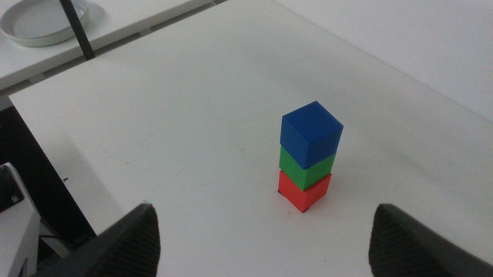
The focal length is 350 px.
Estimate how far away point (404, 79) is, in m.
0.667
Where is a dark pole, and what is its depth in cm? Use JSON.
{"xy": [74, 23], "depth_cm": 64.1}
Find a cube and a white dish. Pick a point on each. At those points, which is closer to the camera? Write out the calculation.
Cube: pixel (310, 127), depth ≈ 38.0 cm
White dish: pixel (35, 25), depth ≈ 76.1 cm
Depths: 38.0 < 76.1
Closer to the camera: cube
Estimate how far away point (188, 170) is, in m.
0.527
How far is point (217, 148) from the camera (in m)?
0.554
